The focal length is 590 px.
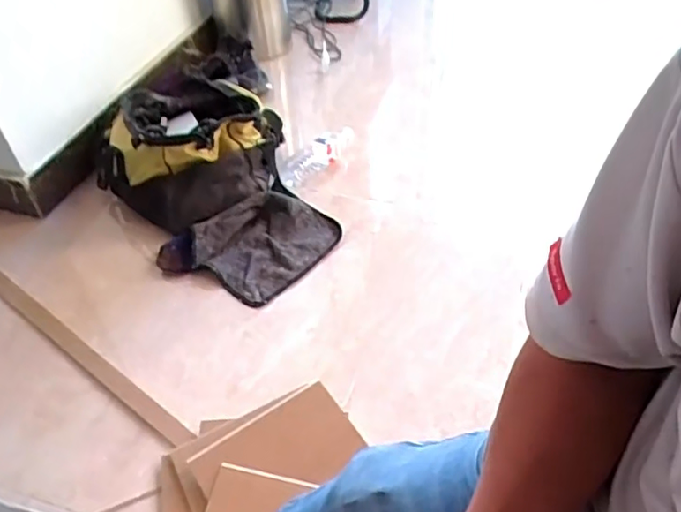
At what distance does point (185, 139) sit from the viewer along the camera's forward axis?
1100 millimetres

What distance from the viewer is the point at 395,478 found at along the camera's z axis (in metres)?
0.577

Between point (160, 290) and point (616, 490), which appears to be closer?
point (616, 490)

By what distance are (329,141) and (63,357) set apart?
677mm

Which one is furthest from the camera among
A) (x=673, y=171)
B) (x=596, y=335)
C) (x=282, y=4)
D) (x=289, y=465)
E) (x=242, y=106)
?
(x=282, y=4)

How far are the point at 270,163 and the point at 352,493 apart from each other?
2.624ft

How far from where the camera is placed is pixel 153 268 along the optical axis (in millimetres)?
1184

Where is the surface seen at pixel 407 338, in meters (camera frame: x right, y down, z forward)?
(0.129, 0.160, 1.138)

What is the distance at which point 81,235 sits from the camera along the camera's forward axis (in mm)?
1283

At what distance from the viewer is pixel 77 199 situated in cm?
134.0

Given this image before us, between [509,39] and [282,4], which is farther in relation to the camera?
[282,4]

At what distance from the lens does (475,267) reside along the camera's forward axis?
100.2 centimetres

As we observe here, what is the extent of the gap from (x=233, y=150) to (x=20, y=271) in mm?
480

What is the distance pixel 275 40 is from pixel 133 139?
2.160 feet

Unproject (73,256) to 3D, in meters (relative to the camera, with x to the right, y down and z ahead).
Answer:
(-0.557, 0.001, 1.229)

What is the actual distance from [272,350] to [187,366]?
0.144 meters

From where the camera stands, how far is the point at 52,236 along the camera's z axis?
4.132 feet

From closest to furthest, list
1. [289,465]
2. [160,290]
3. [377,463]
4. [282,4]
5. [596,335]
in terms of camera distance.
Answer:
[596,335] < [377,463] < [289,465] < [160,290] < [282,4]

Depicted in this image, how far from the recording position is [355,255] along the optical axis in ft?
3.693

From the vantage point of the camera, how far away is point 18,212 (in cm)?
124.5

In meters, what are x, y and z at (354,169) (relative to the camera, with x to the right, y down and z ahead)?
(0.031, -0.192, 1.313)

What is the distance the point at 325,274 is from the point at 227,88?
0.500m

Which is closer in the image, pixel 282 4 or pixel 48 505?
pixel 48 505
